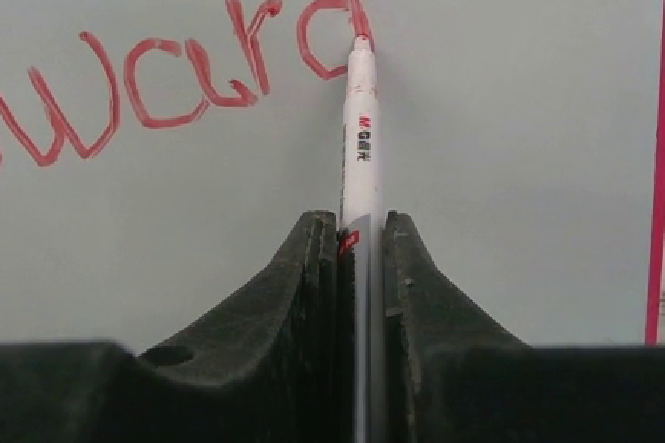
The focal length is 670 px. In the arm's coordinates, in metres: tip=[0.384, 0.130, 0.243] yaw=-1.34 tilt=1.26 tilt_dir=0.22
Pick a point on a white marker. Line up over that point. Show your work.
White marker: at (359, 131)
Where the gripper would land: (375, 336)
Gap right in the image ~ -0.001 m
Gap up in the image ~ 0.026 m
Image right, in the arm's axes = (cos(yaw), sin(yaw)) = (cos(-1.34), sin(-1.34)) = (0.229, -0.973)
Image up, in the arm's axes = (-sin(yaw), cos(yaw)) = (0.973, 0.229)
Move = gap right * image right + gap up * image up = -0.001 * (0.229, -0.973) + 0.026 * (0.973, 0.229) = (0.025, 0.007) m
New position = tip + move = (0.384, 0.130) + (0.025, 0.007) = (0.409, 0.137) m
Distance to move = sqrt(0.025**2 + 0.007**2) = 0.026 m
Lined up before moving (within 0.02 m)? 0.026 >= 0.02, so no
